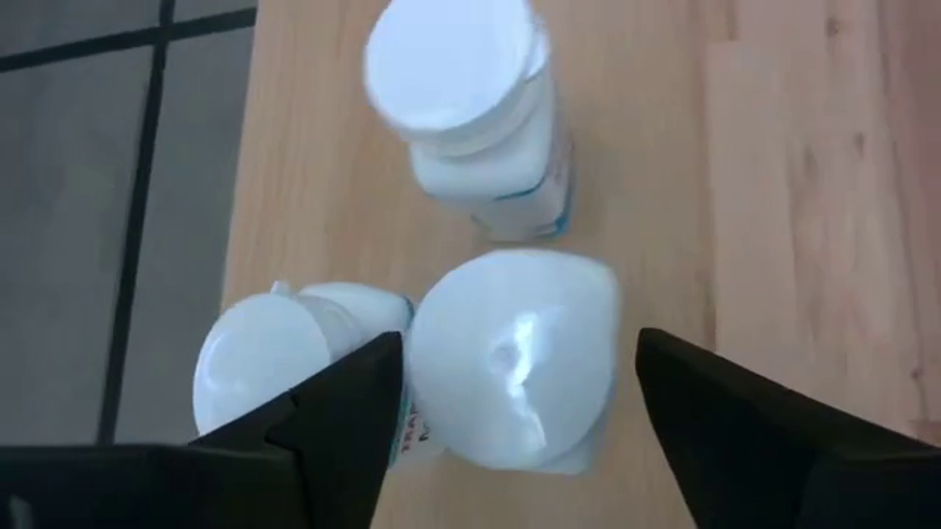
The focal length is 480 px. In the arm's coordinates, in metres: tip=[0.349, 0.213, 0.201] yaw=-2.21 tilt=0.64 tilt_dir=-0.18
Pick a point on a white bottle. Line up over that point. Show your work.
White bottle: at (459, 71)
Going straight down, the gripper lands at: (597, 367)
Offset right in the picture ≈ -0.005 m
Offset up in the picture ≈ 0.056 m
Picture right, in the arm's axes = (cos(yaw), sin(yaw)) = (cos(-2.21), sin(-2.21)) = (-0.597, -0.803)
Picture up, in the arm's axes = (-sin(yaw), cos(yaw)) = (0.803, -0.597)
Move = offset right × picture right + offset up × picture up = -0.005 × (-0.597, -0.803) + 0.056 × (0.803, -0.597) = (0.048, -0.029) m
Target = tip + move = (0.349, 0.213) + (0.048, -0.029) = (0.397, 0.184) m
Length of the move = √(0.048² + (-0.029)²) = 0.056 m
Already lined up (within 0.02 m)? 0.056 ≥ 0.02, so no
